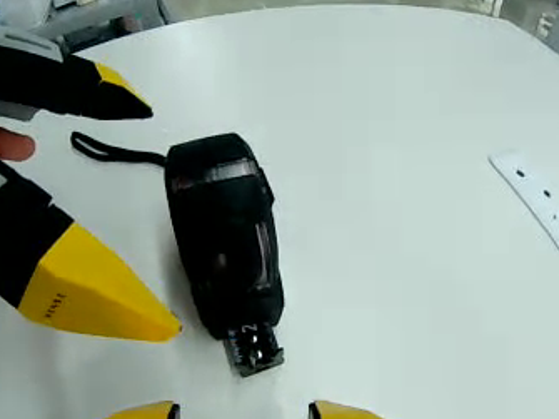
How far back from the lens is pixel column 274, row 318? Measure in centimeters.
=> 17 cm
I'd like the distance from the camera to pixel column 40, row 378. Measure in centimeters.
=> 16 cm
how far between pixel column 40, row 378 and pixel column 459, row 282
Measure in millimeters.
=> 273 mm
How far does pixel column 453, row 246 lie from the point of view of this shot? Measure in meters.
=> 0.23 m
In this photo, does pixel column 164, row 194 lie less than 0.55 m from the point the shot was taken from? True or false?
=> True
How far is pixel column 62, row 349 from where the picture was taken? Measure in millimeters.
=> 172 mm
